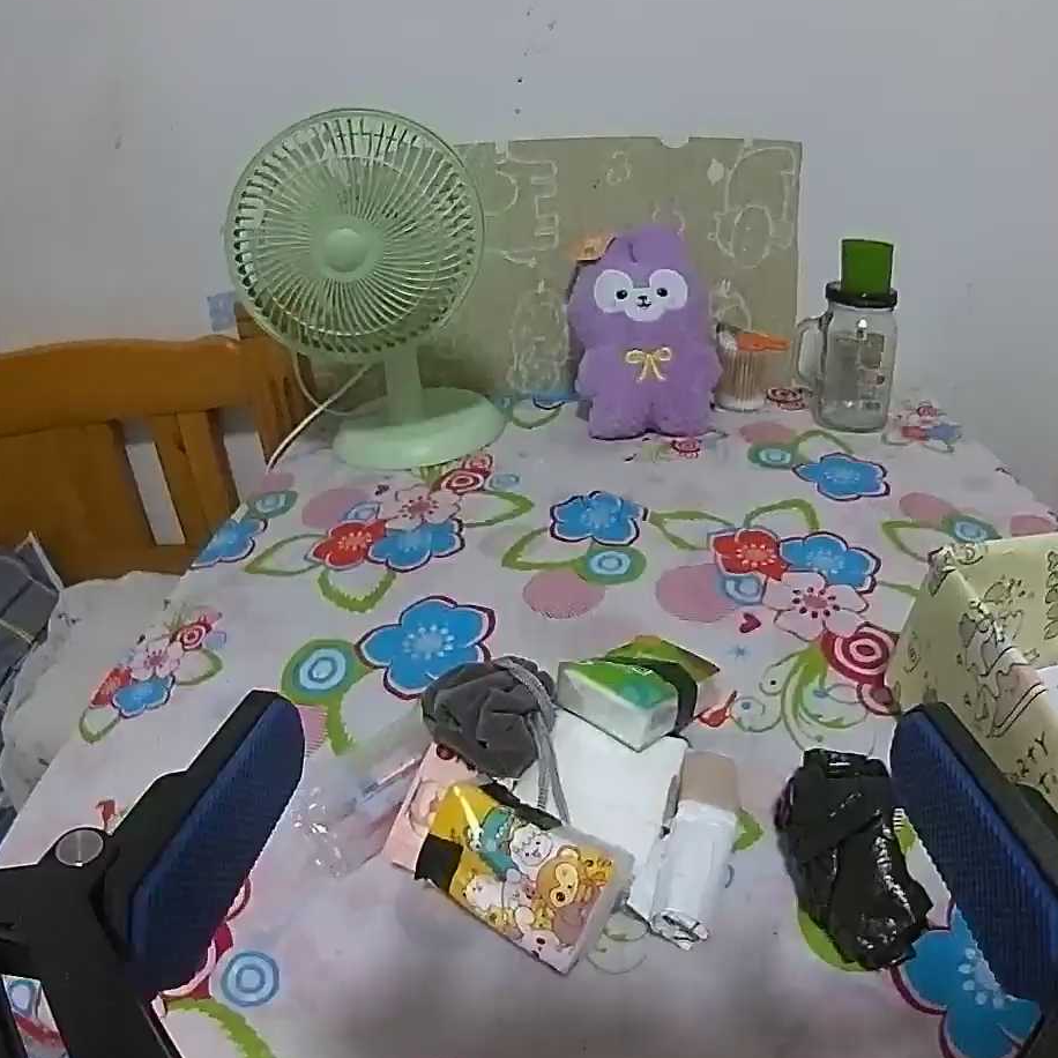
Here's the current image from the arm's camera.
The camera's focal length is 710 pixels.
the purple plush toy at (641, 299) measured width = 12.9 centimetres
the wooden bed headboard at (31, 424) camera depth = 74.9 centimetres
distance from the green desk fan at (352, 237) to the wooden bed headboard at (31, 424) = 65.0 centimetres
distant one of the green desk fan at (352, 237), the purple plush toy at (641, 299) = The purple plush toy
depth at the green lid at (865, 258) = 60.5 centimetres
